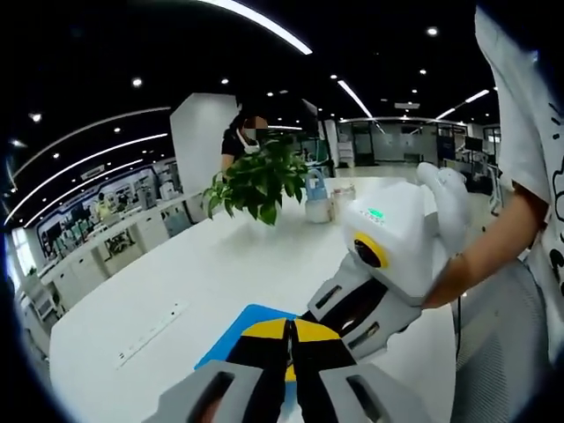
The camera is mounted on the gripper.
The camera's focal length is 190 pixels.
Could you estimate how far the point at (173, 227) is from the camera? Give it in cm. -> Estimated at 299.0 cm.
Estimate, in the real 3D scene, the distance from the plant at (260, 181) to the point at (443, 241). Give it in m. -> Just about 0.522 m.
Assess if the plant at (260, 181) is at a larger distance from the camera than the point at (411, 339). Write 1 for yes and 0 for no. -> 1
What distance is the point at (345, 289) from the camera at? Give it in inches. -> The point at (345, 289) sits about 5.6 in away.
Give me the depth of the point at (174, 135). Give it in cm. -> Somewhere near 258.7 cm.
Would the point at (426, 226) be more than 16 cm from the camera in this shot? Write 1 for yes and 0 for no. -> 0
